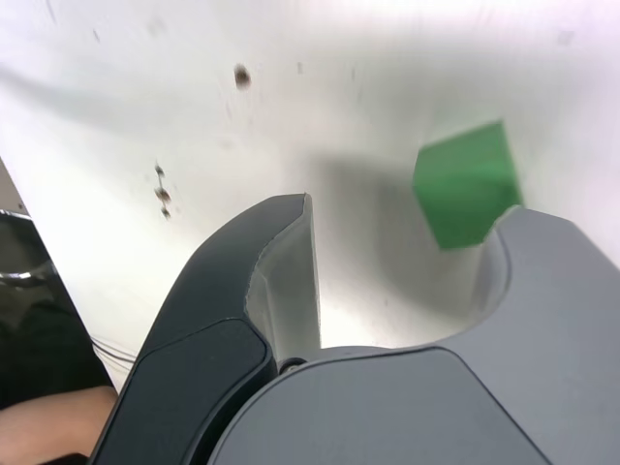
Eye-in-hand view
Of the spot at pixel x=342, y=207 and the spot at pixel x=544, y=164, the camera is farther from the spot at pixel x=342, y=207.
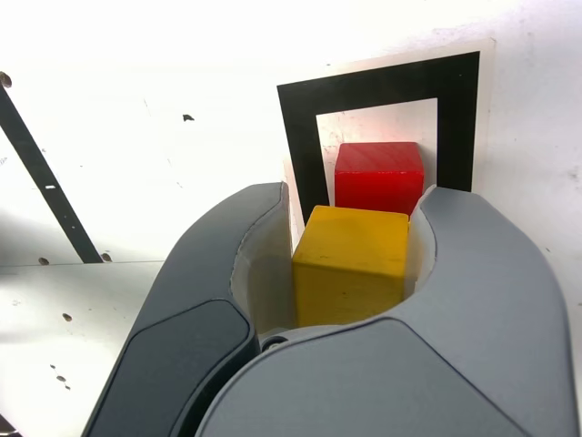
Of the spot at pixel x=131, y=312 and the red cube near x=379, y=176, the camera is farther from the spot at pixel x=131, y=312.
